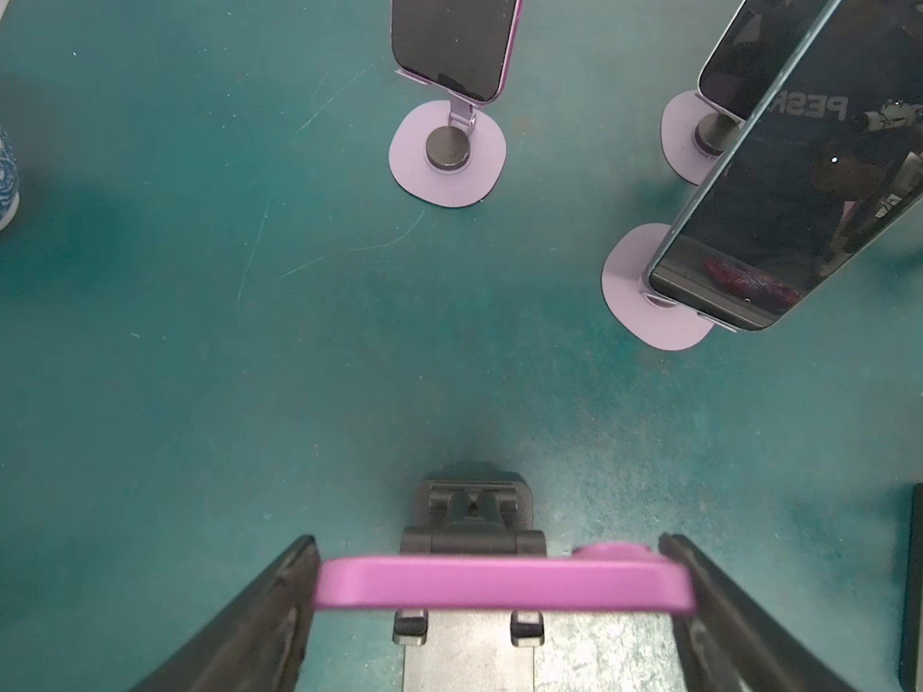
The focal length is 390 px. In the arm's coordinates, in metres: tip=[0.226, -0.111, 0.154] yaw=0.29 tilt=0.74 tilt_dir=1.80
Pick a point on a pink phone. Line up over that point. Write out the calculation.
Pink phone: at (503, 585)
Going straight down, the gripper lands at: (488, 561)
Gap right in the picture ≈ 0.001 m
Gap up in the picture ≈ 0.003 m
Picture right, in the arm's axes = (cos(yaw), sin(yaw)) = (cos(0.29), sin(0.29)) = (0.958, 0.286)
Picture up, in the arm's axes = (-sin(yaw), cos(yaw)) = (-0.286, 0.958)
Move = gap right * picture right + gap up * picture up = 0.001 * (0.958, 0.286) + 0.003 * (-0.286, 0.958) = (0.000, 0.003) m
Goal = tip + move = (0.226, -0.111) + (0.000, 0.003) = (0.226, -0.108) m
Distance to move = sqrt(0.000^2 + 0.003^2) = 0.003 m
Already lined up (within 0.02 m)? 0.003 < 0.02, so yes
